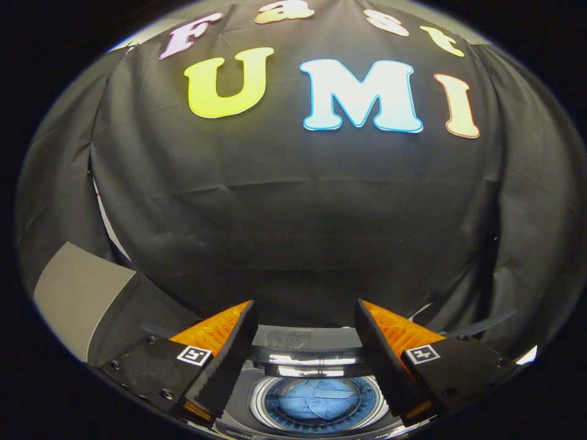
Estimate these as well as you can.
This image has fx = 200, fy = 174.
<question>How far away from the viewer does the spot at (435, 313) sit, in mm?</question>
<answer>Approx. 710 mm</answer>
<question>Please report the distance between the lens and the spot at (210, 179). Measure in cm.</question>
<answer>Approx. 64.1 cm</answer>
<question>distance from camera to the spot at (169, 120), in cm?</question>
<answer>Approx. 53.3 cm</answer>
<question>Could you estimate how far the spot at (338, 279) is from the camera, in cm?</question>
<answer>Approx. 74.6 cm</answer>
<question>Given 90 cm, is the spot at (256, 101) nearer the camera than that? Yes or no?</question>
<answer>Yes</answer>
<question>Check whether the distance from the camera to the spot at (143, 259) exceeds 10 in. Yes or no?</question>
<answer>Yes</answer>
